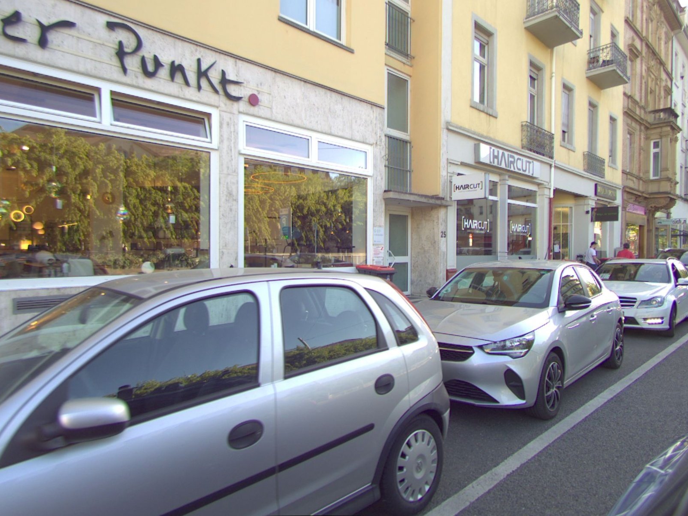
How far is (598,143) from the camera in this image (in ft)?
63.8

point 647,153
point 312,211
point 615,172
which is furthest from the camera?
point 647,153

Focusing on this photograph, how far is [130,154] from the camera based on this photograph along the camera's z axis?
1215 centimetres

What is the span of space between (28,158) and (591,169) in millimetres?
20187

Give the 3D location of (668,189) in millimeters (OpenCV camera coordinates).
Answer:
(17765, -3637, 24601)

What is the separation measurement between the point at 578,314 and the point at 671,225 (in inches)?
1241

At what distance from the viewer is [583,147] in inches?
704

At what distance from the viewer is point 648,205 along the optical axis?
25.1 m

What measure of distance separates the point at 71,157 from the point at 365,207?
9.43 m

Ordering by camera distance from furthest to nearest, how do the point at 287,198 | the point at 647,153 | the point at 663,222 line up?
the point at 663,222 > the point at 647,153 > the point at 287,198

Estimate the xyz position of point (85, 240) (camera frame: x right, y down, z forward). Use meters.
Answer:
(-3.31, -0.21, 5.25)

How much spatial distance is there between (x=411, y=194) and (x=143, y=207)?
11.1m

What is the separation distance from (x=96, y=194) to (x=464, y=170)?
959 centimetres

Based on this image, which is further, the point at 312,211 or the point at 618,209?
the point at 618,209

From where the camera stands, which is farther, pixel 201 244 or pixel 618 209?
pixel 618 209

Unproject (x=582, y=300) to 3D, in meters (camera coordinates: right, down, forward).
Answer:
(2.42, 0.42, 4.54)

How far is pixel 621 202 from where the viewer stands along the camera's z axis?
70.9 feet

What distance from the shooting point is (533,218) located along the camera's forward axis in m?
15.6

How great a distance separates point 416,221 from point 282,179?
3.80 m

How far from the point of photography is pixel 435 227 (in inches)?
433

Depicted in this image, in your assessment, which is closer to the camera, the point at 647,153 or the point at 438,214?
the point at 438,214

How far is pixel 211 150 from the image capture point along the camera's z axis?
6.50 meters

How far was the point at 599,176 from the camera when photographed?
19.1 meters
